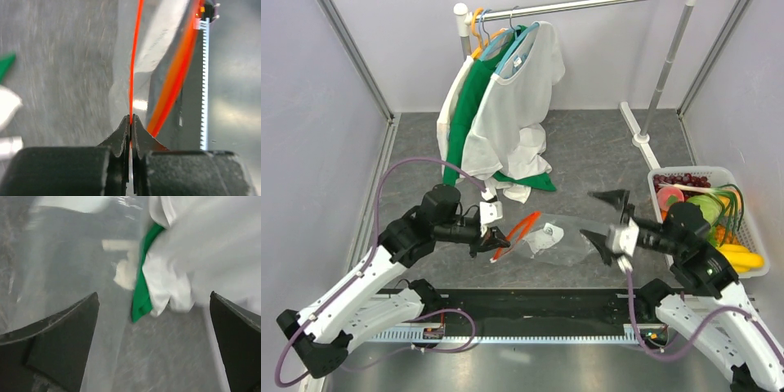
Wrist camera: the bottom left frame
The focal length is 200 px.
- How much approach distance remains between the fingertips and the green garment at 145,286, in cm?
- 23.7 centimetres
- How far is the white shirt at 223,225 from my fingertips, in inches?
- 13.5 inches
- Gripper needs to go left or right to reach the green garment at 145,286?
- left
